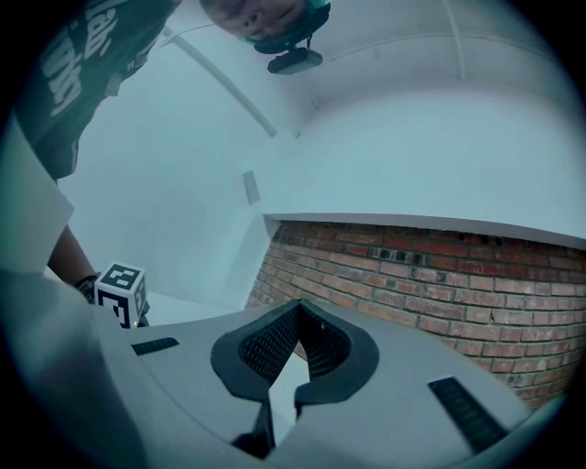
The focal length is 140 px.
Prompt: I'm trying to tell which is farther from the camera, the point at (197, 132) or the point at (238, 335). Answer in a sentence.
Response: Ranking the point at (197, 132) and the point at (238, 335) by depth, the farther comes out as the point at (197, 132).

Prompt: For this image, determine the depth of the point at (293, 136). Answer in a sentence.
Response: From where the picture was taken, the point at (293, 136) is about 116 cm away.

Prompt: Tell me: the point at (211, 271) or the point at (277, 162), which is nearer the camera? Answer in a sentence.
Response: Looking at the point at (211, 271) and the point at (277, 162), what sits nearer the lens is the point at (211, 271).

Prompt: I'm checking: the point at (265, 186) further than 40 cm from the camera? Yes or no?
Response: yes

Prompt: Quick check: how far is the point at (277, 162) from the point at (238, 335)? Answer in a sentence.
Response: The segment joining the point at (277, 162) and the point at (238, 335) has a length of 119 cm.

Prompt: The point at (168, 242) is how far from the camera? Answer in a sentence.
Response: From where the picture was taken, the point at (168, 242) is about 62 cm away.

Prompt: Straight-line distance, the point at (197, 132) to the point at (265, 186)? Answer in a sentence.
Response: As the crow flies, the point at (197, 132) to the point at (265, 186) is 61 cm.

